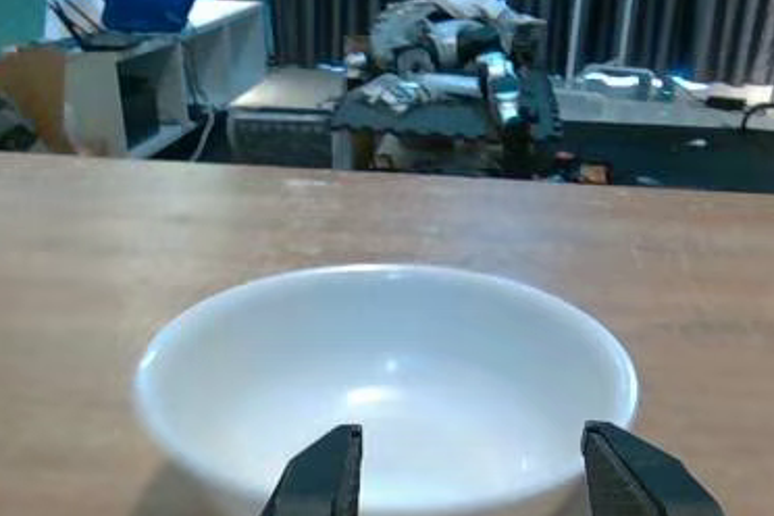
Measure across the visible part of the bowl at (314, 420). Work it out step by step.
True size ≈ 13.9 cm
Endpoints: (142, 420), (631, 420)
Size in the image = 631 − 142 = 489 px
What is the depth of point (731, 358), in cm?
35.5
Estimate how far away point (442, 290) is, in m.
0.32
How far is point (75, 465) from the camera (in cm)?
28.1
